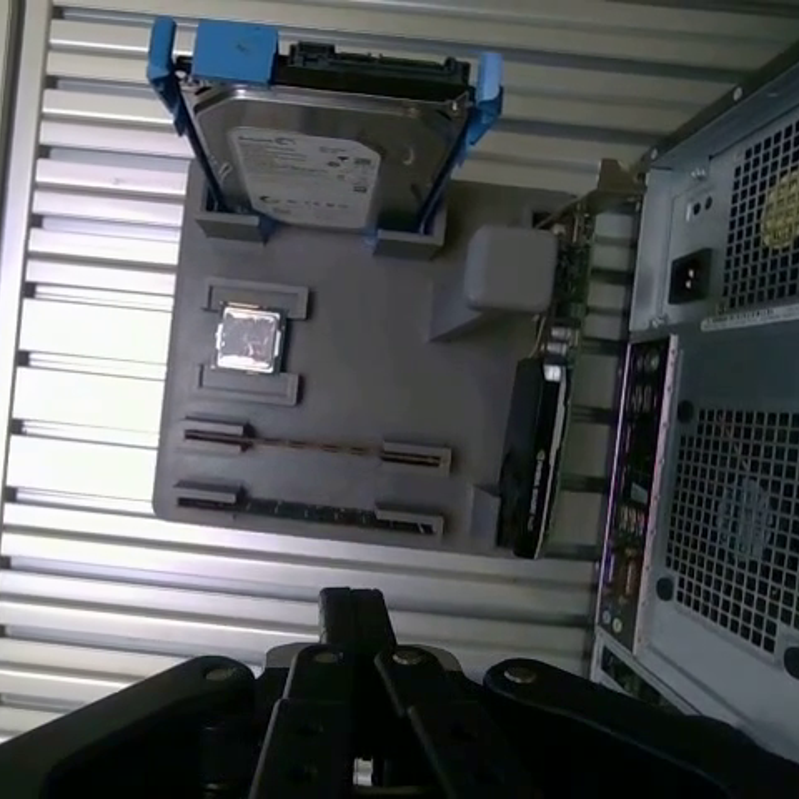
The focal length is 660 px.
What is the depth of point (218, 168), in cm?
28.8
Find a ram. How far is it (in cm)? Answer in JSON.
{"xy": [313, 443], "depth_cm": 36.4}
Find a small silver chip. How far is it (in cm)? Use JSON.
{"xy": [250, 342], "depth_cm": 35.3}
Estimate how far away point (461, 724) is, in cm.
8.8
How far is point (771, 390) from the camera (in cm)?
24.4
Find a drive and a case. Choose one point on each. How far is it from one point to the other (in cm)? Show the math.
Drive: at (313, 158), depth ≈ 26.5 cm
Case: at (738, 483), depth ≈ 25.9 cm
Difference in the image plane ≈ 21.3 cm
Depth difference = 26.5 − 25.9 = 0.6 cm
Total distance = √(difference in the image plane² + depth difference²) = √(21.3² + 0.6²) = 21.3 cm
